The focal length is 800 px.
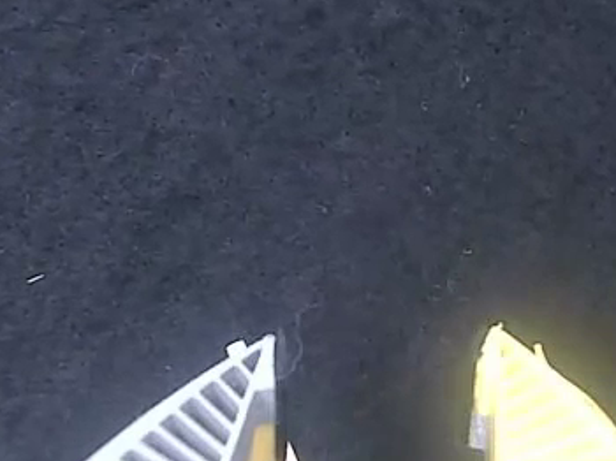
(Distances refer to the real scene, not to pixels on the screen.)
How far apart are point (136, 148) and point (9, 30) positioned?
3.9cm

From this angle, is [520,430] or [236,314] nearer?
[520,430]

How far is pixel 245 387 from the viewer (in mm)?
113

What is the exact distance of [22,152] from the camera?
17.6 cm

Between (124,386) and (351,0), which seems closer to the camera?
(124,386)

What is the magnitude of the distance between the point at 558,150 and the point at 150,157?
0.314 feet

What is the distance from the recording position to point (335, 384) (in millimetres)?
167

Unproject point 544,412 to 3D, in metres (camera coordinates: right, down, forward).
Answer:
(0.033, 0.025, 0.109)

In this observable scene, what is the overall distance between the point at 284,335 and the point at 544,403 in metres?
0.069

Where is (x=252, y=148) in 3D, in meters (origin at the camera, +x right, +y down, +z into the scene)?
(-0.012, -0.018, 0.181)

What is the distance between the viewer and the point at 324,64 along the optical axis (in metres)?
0.190

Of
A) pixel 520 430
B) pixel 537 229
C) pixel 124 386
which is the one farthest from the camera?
pixel 537 229

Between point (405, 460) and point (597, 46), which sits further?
point (597, 46)

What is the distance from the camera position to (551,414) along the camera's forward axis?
0.109m

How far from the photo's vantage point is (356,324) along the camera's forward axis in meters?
0.171

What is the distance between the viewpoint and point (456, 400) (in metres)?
0.168

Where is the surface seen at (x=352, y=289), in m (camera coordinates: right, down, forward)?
(0.010, 0.013, 0.173)

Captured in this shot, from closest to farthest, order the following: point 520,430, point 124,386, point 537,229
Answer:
1. point 520,430
2. point 124,386
3. point 537,229

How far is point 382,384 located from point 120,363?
0.054m

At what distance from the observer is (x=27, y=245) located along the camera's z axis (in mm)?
170

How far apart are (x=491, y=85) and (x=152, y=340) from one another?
0.100m

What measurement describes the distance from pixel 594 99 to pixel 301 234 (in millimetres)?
83

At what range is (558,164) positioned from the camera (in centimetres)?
18.9
